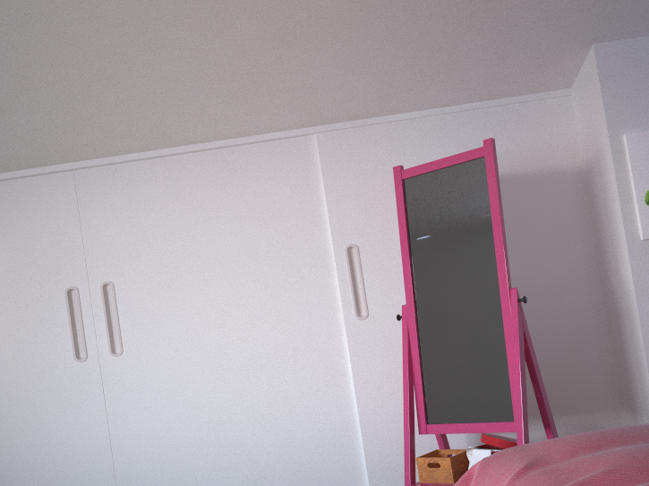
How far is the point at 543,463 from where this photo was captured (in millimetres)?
1970

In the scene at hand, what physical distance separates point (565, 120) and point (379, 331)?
1296 mm

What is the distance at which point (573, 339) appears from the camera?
11.7 feet

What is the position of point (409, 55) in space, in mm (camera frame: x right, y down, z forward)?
(340, -749, 3201)

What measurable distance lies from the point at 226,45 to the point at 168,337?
1376mm

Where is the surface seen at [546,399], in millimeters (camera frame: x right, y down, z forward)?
(859, 606, 3026)

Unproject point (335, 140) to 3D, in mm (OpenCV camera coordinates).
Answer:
(50, -471, 3669)

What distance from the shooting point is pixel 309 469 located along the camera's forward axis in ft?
11.6

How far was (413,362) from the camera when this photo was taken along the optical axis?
3286 millimetres

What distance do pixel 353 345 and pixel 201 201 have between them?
956 millimetres

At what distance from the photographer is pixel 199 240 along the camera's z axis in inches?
144

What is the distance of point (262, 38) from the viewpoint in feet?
9.70

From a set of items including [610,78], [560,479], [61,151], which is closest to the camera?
[560,479]

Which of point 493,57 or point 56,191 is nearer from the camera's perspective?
point 493,57

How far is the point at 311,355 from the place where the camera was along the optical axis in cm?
360

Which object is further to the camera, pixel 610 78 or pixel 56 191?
pixel 56 191

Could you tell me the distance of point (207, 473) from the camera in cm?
355

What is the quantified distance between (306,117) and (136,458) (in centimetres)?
172

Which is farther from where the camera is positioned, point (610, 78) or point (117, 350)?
point (117, 350)

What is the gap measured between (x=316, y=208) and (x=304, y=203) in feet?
0.19

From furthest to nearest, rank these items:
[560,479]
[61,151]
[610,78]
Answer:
[61,151] → [610,78] → [560,479]

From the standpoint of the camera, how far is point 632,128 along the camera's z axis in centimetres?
328

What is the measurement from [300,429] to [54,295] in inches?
50.4
